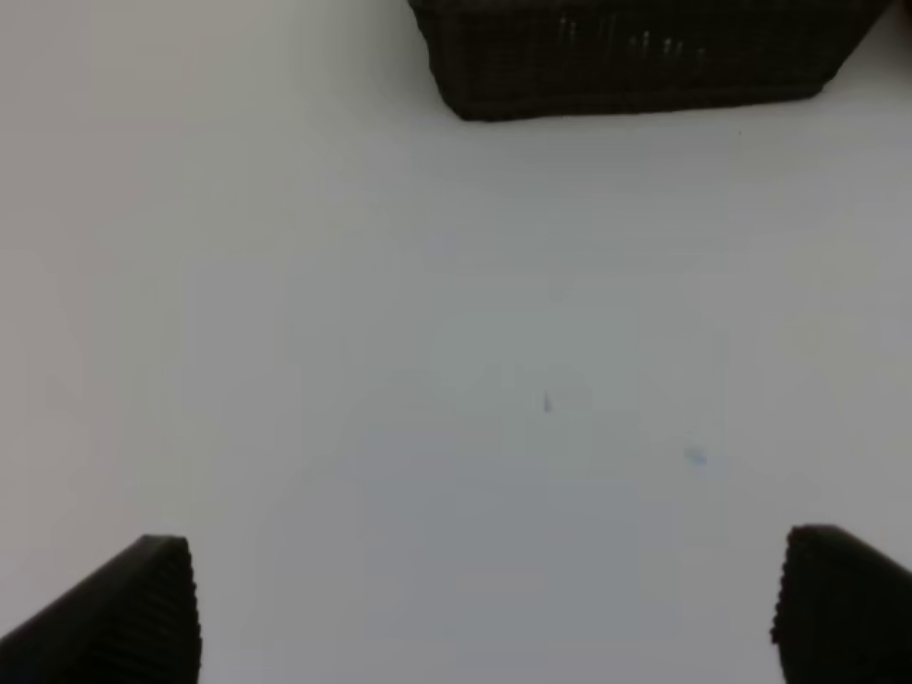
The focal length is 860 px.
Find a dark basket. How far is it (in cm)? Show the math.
Position in the image: (641, 64)
Edges: (429, 61), (845, 61)
Span in pixels = 845 − 429 = 416 px
Real span ≈ 24.0 cm
Distance = focal length × real span ÷ span in pixels = 860 × 24.0 ÷ 416 = 49.6 cm
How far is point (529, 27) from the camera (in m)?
0.451
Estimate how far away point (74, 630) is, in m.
0.093
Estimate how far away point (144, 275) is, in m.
0.451
